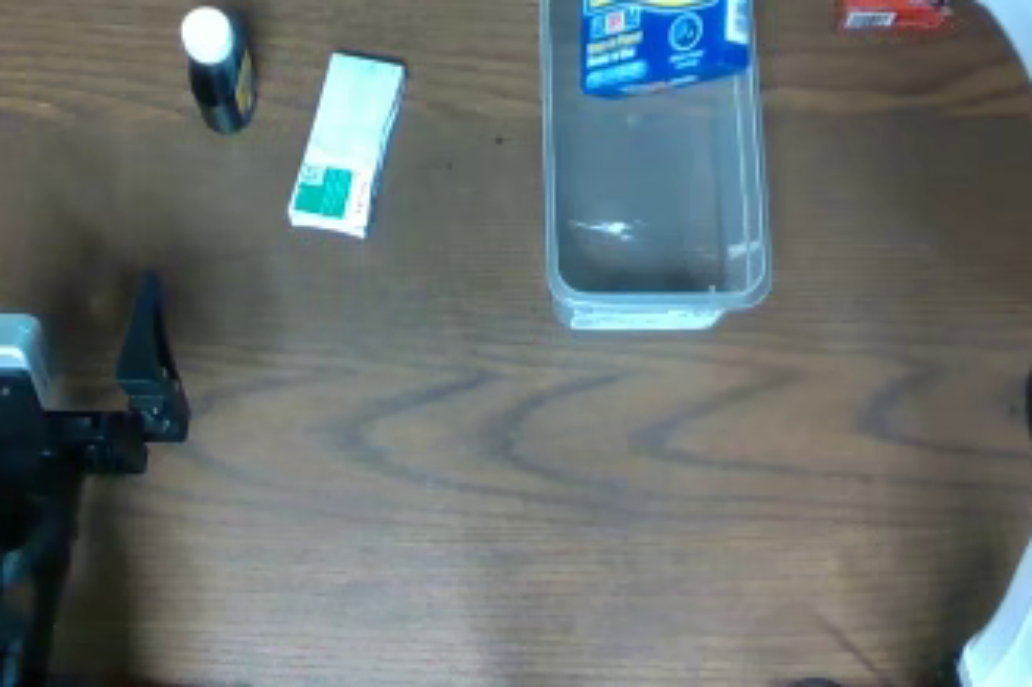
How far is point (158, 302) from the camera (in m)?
0.752
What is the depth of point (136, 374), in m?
0.697
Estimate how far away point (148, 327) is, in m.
0.720
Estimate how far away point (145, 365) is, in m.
0.702
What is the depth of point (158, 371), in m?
0.700
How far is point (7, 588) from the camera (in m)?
0.606
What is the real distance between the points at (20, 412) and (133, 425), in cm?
6.1
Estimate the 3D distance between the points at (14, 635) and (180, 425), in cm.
14.1
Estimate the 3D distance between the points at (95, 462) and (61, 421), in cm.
3.9
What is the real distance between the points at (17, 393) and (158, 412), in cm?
6.8
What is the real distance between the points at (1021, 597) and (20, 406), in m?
0.473
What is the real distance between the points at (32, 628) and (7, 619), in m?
0.051
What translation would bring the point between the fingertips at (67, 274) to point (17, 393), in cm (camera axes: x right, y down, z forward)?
-0.9, 5.5, -6.3
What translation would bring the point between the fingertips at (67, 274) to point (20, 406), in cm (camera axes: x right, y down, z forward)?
-0.7, 6.1, -6.4
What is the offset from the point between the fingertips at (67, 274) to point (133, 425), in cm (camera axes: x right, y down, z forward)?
4.0, 7.6, -2.5
